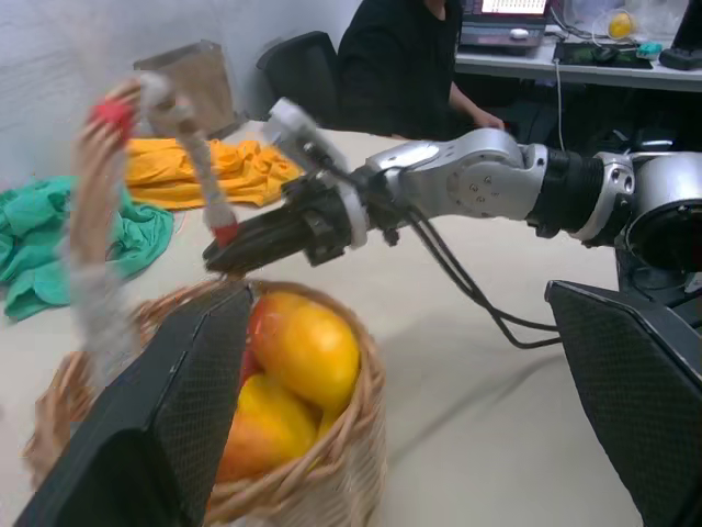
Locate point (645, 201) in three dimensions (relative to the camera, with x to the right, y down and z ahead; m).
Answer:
(0.192, -0.041, 0.275)

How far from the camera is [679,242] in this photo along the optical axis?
26.9cm

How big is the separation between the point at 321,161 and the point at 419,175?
0.068 metres

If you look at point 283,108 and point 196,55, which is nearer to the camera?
point 283,108

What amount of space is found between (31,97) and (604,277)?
0.878 meters

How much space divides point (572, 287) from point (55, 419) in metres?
0.254

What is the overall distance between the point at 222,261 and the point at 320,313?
0.074m

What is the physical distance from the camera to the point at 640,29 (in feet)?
3.789

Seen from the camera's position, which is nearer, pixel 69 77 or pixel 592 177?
pixel 592 177

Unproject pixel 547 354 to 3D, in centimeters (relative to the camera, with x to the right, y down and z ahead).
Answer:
(17.6, 7.8, 37.9)

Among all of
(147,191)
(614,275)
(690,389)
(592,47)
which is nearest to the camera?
(690,389)

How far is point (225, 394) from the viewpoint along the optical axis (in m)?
0.081

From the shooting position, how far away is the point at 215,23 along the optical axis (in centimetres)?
93.4

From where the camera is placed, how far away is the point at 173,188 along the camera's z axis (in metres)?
0.670

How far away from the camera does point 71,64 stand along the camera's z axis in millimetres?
740

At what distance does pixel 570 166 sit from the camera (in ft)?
0.935

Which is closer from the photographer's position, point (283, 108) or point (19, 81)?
point (283, 108)

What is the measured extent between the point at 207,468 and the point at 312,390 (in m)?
0.191

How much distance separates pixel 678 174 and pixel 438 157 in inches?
5.95

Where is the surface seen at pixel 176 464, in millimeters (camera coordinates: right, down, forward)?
(-24, 28, 61)

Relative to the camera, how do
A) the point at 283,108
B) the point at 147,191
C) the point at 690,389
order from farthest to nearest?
the point at 147,191 > the point at 283,108 > the point at 690,389

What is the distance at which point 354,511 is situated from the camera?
24.9 centimetres

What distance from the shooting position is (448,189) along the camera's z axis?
29.6cm
